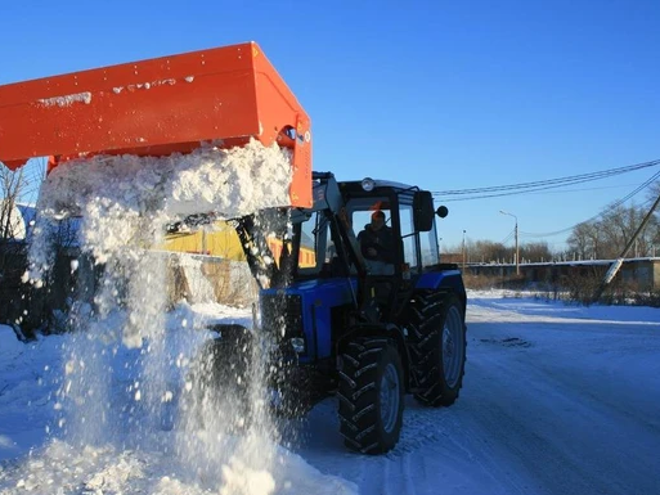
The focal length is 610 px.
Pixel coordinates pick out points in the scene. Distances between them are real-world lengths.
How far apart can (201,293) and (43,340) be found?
24.9 feet

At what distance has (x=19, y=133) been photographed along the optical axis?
4.00 m

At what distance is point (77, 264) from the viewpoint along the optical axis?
466 centimetres

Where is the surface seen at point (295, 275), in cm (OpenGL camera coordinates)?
(-34, -28, -593)

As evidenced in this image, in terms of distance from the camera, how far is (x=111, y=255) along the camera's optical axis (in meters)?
4.15

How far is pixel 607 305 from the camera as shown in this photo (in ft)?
83.4

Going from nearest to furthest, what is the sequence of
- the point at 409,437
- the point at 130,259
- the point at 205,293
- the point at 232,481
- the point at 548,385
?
the point at 232,481 → the point at 130,259 → the point at 409,437 → the point at 548,385 → the point at 205,293

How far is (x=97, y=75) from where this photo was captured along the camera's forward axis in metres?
3.82

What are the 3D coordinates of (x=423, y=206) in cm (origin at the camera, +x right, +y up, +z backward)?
(93, 41, -605)

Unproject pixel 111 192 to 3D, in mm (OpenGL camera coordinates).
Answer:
(-1464, 370, -4048)

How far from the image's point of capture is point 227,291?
19.2 meters

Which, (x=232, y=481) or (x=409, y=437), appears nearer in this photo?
(x=232, y=481)

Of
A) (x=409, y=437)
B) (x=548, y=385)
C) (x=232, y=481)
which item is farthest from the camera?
(x=548, y=385)

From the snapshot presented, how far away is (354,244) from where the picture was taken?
5528 mm

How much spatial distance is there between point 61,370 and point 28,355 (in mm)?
1426

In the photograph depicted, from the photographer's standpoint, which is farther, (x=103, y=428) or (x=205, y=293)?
(x=205, y=293)

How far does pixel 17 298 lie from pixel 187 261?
5.99 metres

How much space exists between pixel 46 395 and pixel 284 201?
15.2ft

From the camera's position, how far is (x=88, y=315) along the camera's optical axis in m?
5.61

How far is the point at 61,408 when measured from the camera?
221 inches

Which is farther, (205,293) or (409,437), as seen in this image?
(205,293)

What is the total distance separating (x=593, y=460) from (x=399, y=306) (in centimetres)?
219

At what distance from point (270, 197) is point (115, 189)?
3.72 feet
